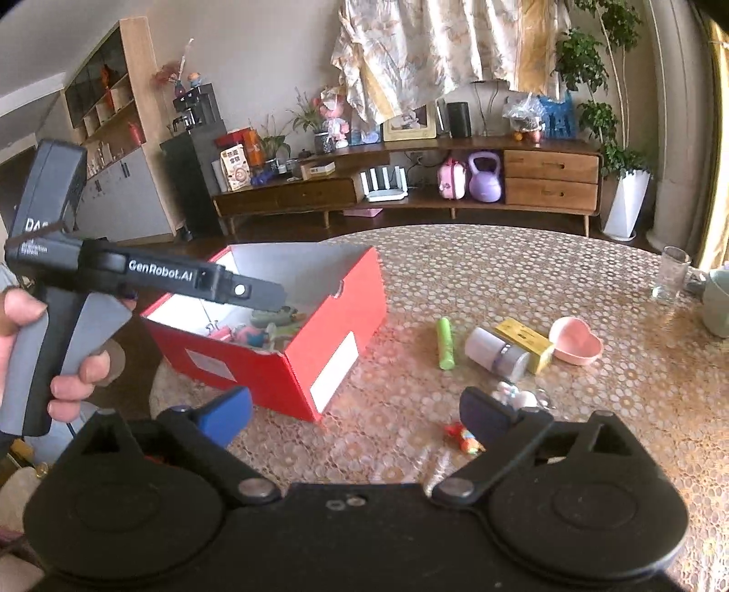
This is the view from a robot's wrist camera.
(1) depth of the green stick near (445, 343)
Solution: 39.8 cm
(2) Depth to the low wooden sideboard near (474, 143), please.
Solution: 153.7 cm
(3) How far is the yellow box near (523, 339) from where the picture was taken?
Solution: 35.2 cm
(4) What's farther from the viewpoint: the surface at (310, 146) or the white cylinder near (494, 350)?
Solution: the surface at (310, 146)
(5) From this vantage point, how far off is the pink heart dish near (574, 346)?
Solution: 35.9 cm
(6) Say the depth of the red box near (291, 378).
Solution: 31.2 cm
